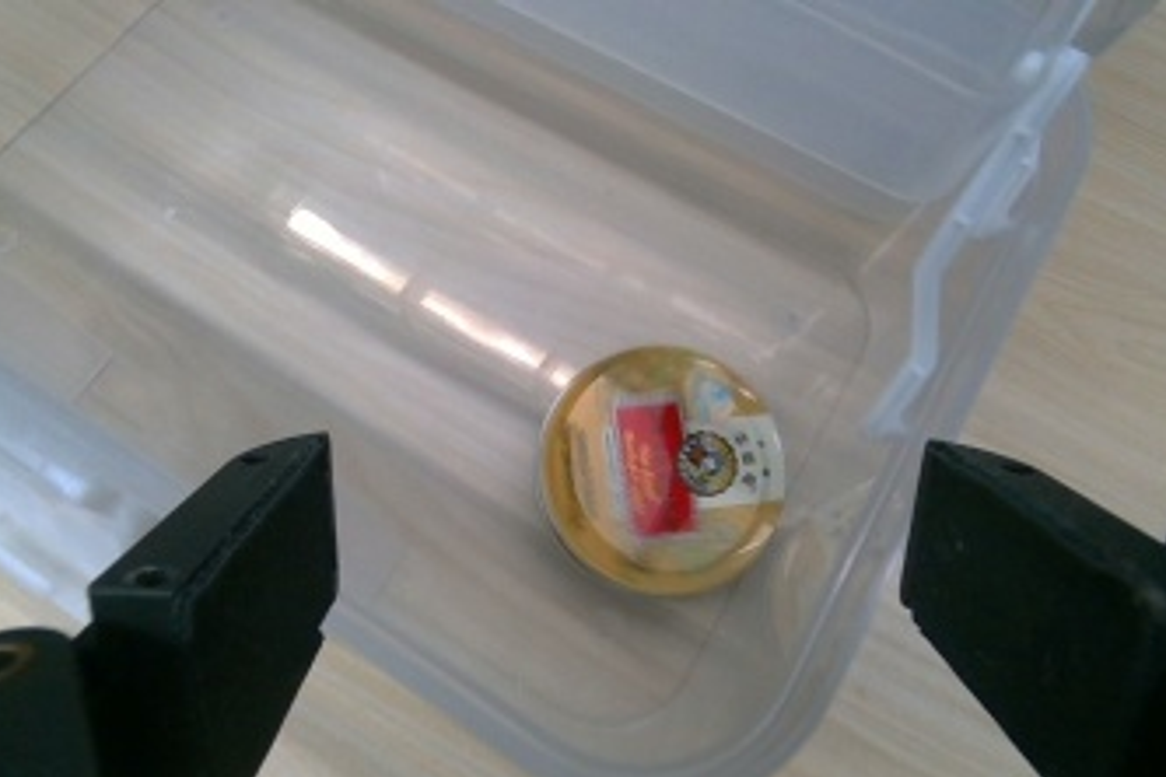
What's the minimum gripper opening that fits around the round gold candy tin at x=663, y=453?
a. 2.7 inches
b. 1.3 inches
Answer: a.
